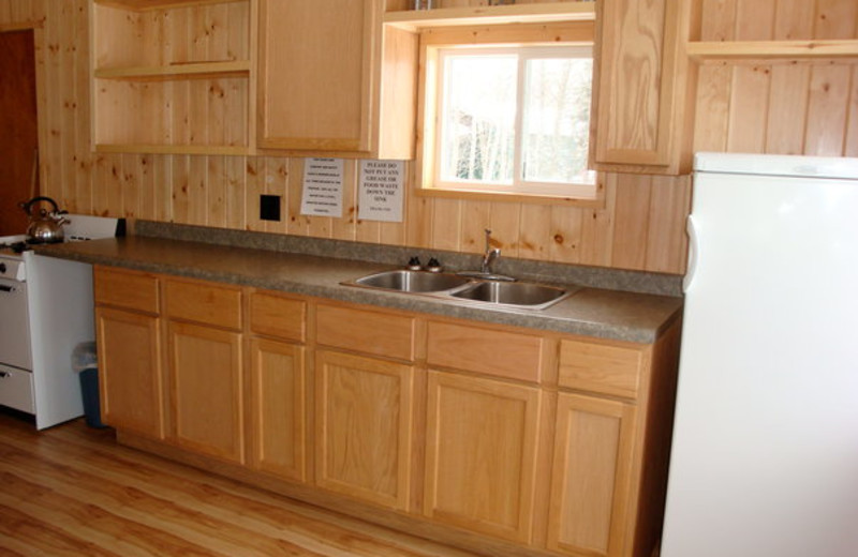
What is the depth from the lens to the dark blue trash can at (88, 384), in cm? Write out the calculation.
Edge pixels: (83, 342), (92, 427)
Real span parallel to the image plane: about 40.2 cm
Apparent span = sqrt((92 - 83)^2 + (427 - 342)^2) = 85 px
Focal length: about 790 px
Distance from the camera = focal length * real span / apparent span = 790 * 40.2 / 85 = 373.6 cm
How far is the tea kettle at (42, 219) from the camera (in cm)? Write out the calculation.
Edge pixels: (44, 195), (44, 243)
Real span parallel to the image plane: about 23.3 cm
Apparent span = 243 - 195 = 48 px
Distance from the camera = focal length * real span / apparent span = 790 * 23.3 / 48 = 383.5 cm
